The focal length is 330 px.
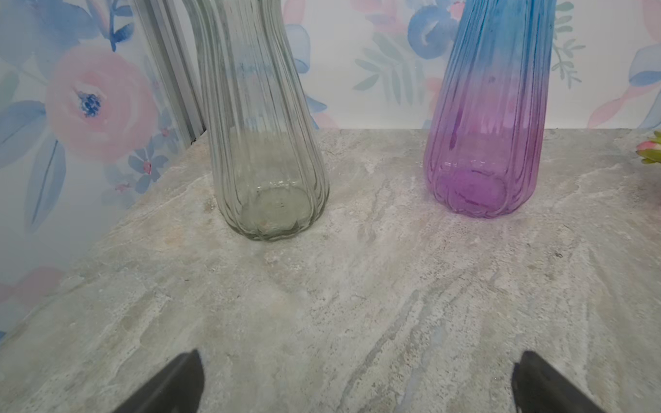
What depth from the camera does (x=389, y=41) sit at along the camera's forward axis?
42.1 centimetres

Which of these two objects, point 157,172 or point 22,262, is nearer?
point 22,262

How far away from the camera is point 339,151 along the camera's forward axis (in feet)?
1.366

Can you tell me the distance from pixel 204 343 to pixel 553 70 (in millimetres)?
494

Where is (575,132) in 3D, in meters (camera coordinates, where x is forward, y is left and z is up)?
(0.401, -0.325, 0.092)

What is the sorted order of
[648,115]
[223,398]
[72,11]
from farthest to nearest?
[648,115], [72,11], [223,398]

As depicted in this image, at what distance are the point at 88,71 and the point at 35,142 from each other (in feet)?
0.308

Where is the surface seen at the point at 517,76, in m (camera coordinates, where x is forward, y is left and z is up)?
(0.231, -0.143, 0.092)

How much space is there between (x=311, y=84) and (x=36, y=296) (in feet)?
1.225

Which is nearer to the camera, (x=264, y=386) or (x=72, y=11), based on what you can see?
(x=264, y=386)

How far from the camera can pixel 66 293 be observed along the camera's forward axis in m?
0.284

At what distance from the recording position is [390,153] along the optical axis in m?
0.403

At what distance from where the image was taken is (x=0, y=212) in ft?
0.987

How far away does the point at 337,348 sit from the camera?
0.223 metres

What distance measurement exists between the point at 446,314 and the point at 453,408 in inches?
2.25

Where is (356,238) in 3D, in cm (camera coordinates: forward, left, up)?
(29.8, -2.5, -2.7)

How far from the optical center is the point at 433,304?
0.780ft

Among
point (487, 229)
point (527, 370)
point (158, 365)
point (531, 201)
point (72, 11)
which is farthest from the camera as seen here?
point (72, 11)

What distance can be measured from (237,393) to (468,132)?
0.796ft

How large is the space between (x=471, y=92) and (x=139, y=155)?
0.414m

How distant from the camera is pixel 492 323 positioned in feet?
0.726

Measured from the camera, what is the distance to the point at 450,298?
0.241 metres

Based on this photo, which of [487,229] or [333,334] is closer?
[333,334]
